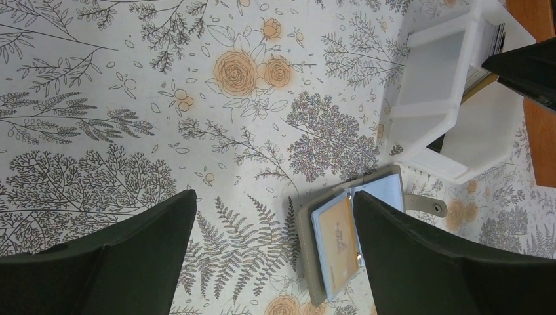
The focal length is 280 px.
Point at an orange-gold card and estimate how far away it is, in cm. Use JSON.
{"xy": [336, 218], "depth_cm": 28.1}
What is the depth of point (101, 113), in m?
0.20
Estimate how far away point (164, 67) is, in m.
0.22
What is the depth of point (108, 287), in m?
0.07
